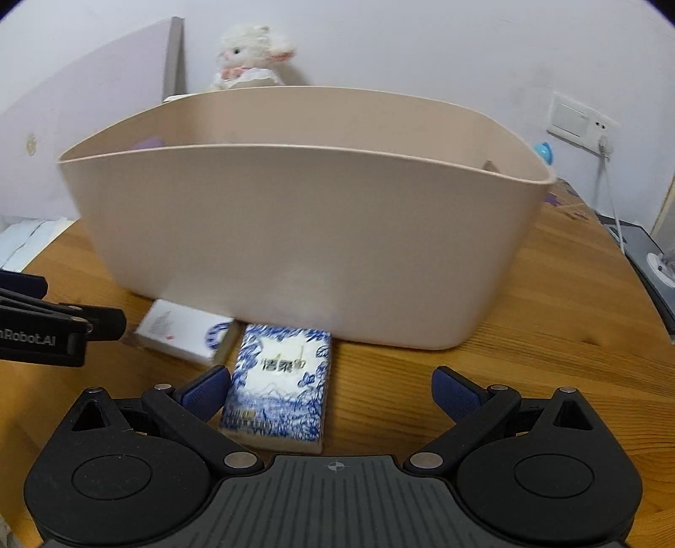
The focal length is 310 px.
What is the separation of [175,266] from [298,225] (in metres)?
0.081

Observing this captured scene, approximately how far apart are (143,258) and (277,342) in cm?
9.3

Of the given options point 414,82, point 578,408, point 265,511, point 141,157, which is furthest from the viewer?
point 414,82

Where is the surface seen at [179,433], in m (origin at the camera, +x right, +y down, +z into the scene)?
(-0.038, 0.033, 0.064)

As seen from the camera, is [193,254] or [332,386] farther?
[332,386]

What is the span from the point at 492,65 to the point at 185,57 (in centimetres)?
64.8

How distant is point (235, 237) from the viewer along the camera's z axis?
0.429 ft

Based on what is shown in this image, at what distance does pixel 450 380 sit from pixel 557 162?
63.1 cm

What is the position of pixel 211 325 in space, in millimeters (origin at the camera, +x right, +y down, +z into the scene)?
(-73, 17, 175)

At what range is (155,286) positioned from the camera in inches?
6.97

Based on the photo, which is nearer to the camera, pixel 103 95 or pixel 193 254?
pixel 193 254

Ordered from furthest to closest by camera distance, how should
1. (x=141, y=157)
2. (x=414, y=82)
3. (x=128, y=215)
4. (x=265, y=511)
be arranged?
(x=414, y=82) → (x=128, y=215) → (x=141, y=157) → (x=265, y=511)

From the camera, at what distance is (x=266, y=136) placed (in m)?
0.285

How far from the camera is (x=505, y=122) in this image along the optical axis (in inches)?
18.67

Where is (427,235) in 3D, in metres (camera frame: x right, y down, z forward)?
(0.035, -0.023, 0.116)

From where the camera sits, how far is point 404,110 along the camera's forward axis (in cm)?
24.6

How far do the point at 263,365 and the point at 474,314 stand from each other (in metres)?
0.112

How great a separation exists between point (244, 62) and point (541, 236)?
531 mm

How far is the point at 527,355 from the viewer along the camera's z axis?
0.185 meters

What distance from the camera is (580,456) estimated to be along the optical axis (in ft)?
0.154

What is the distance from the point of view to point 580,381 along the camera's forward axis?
167mm

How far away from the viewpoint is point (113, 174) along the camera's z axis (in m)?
0.115
